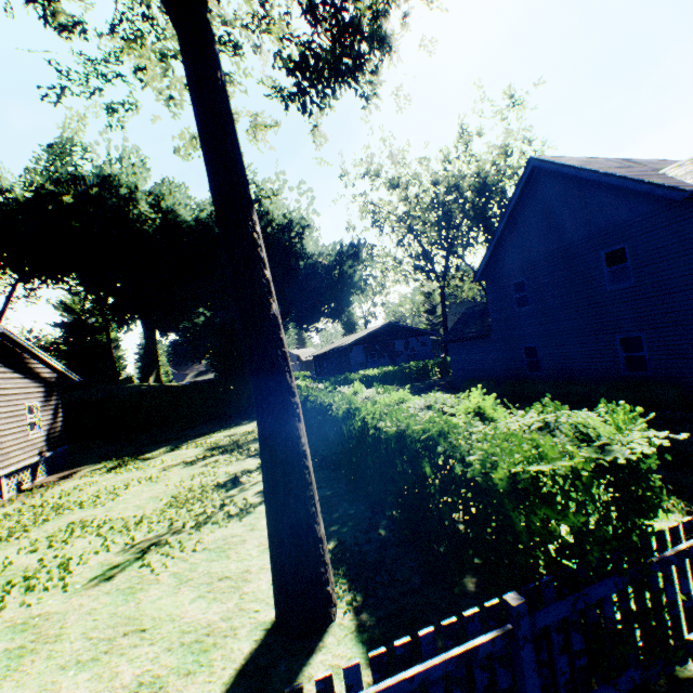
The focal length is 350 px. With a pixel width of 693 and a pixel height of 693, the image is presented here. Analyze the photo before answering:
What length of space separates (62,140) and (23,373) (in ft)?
119

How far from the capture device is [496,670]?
2668 mm

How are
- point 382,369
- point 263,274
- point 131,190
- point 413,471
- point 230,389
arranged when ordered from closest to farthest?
point 263,274
point 413,471
point 230,389
point 382,369
point 131,190

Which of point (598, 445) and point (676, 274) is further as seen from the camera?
point (676, 274)

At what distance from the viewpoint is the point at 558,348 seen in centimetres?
1684

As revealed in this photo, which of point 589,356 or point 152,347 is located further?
point 152,347

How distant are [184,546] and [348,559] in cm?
367

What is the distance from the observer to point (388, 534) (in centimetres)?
644

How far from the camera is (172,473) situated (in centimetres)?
1327

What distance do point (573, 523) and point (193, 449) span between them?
17.6 m

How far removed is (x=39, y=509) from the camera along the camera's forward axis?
11.3m

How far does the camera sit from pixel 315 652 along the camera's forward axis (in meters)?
4.07

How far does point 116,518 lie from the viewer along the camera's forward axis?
372 inches

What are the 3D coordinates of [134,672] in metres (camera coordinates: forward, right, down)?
(4.17, -2.55, 3.93)

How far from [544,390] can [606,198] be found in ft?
27.5

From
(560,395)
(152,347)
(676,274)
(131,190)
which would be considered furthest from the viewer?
(152,347)

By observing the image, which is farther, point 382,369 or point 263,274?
point 382,369

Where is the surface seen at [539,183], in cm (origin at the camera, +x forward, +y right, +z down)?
(1656, 924, -779)

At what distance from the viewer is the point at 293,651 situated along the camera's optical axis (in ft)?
13.5

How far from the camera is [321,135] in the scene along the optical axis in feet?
31.3

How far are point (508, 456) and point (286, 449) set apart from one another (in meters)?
2.63

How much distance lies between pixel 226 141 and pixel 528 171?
16575 mm

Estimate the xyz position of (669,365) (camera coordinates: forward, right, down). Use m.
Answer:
(12.55, 11.71, 0.69)
